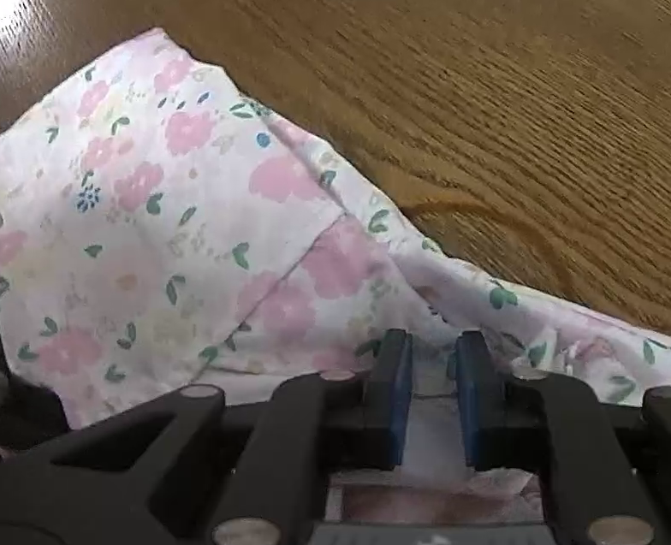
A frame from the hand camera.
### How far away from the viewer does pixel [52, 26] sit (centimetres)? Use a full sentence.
Seen from the camera, pixel [52, 26] lies at a depth of 28.7 centimetres.

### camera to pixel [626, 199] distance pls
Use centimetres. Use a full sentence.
Pixel [626, 199] has a depth from the camera of 19.5 centimetres.

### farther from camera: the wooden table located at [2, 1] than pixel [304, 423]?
Yes.

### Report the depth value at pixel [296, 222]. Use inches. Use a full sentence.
Measured from the camera, pixel [296, 222] is 7.0 inches away.

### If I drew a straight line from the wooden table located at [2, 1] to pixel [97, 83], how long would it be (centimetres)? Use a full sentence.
Measured point to point, the wooden table located at [2, 1] and pixel [97, 83] are 13.9 centimetres apart.

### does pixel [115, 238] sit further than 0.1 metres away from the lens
Yes.

